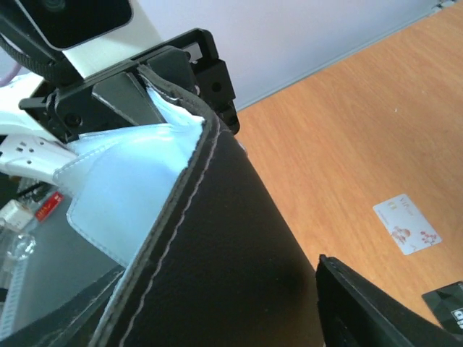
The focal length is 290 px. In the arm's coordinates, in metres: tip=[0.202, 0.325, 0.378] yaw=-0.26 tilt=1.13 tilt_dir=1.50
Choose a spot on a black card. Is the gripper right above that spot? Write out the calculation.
Black card: pixel (444, 301)
Going straight down, the gripper lands at: (231, 272)
Gap right in the picture ≈ 0.146 m
Gap up in the picture ≈ 0.053 m, after correcting for the viewing angle (in raw pixels, the point is below the landing spot)
Picture right, in the arm's axes = (cos(yaw), sin(yaw)) = (cos(-0.26), sin(-0.26)) = (0.966, -0.257)
Picture up, in the arm's axes = (-sin(yaw), cos(yaw)) = (0.257, 0.966)
Move = gap right * picture right + gap up * picture up = 0.146 * (0.966, -0.257) + 0.053 * (0.257, 0.966) = (0.155, 0.014) m
New position = tip + move = (0.202, 0.325) + (0.155, 0.014) = (0.357, 0.339) m
Length of the move = sqrt(0.155^2 + 0.014^2) = 0.156 m
Lined up (within 0.02 m)? 0.156 >= 0.02, so no
